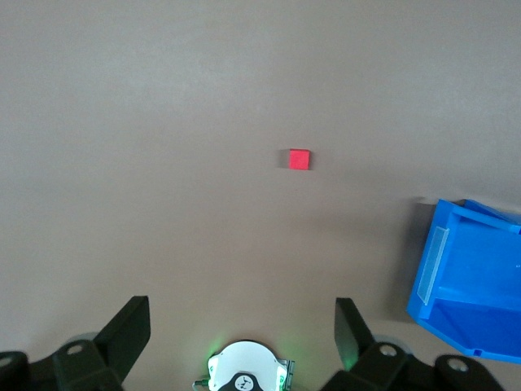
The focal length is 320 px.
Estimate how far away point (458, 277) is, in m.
0.63
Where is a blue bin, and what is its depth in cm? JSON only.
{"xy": [466, 296], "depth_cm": 63.7}
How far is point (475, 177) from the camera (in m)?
0.59
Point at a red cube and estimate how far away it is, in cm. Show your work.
Pixel: (299, 156)
Opposite edges: (289, 158), (308, 160)
Apparent size = √((308 - 289)² + (160 - 158)²) = 19 px
True size ≈ 3.7 cm
Distance from the camera = focal length × true size / apparent size = 320 × 3.7 / 19 = 62.3 cm
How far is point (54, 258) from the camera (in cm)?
71.7
